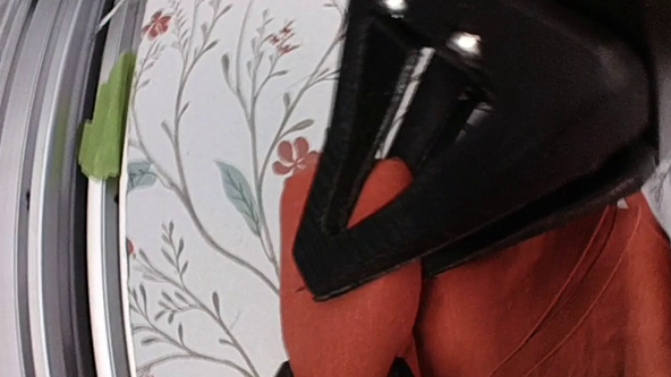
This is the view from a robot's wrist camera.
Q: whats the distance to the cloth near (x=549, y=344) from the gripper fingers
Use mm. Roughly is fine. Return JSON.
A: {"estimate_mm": 64}
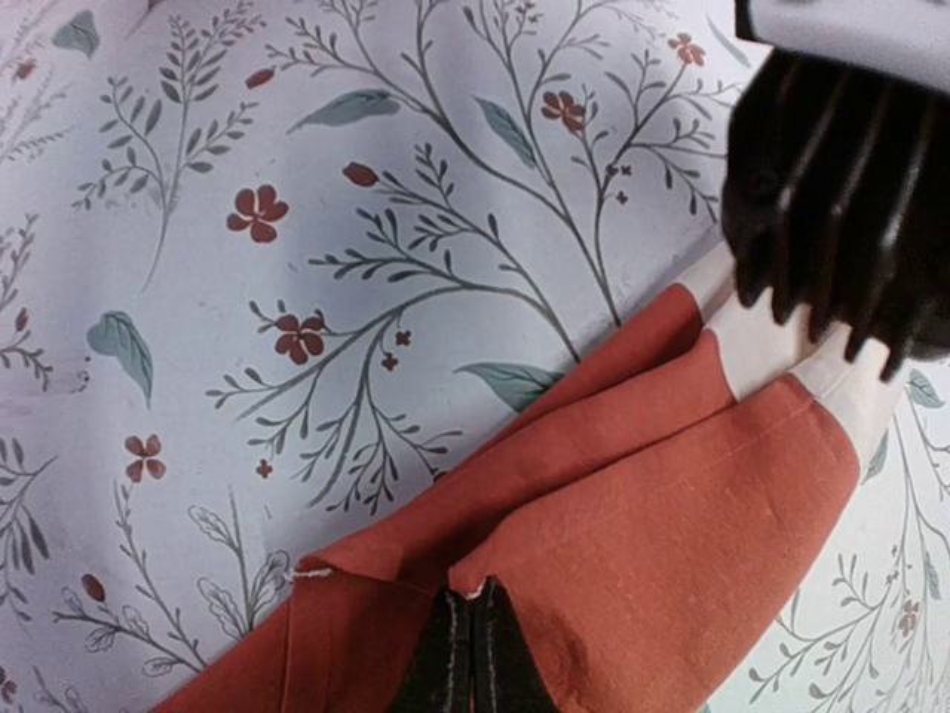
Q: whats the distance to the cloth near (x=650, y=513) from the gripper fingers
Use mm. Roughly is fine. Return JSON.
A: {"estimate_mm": 45}
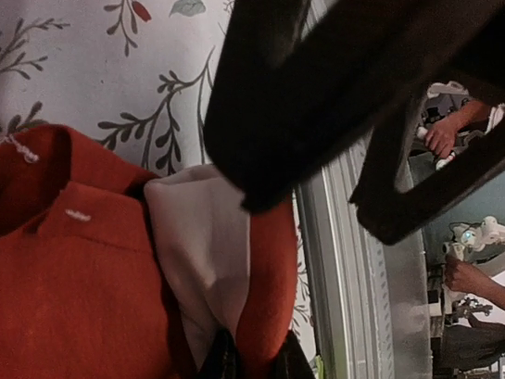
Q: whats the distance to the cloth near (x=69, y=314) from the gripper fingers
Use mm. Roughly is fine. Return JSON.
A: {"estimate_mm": 59}
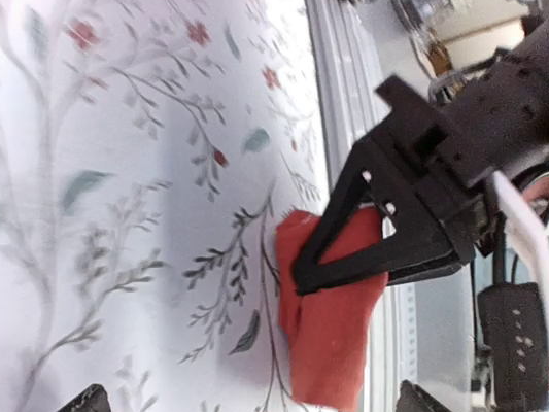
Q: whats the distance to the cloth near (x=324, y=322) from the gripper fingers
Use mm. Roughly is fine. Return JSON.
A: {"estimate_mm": 71}
